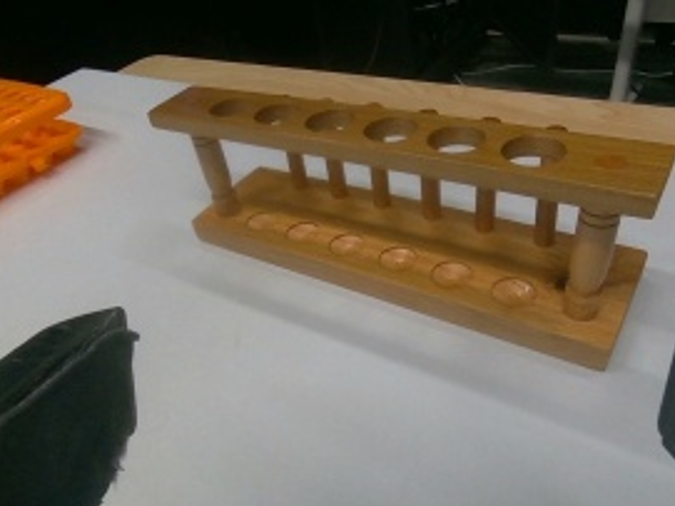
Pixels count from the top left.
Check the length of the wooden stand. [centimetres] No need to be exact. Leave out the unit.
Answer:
25
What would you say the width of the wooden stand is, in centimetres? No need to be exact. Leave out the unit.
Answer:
9
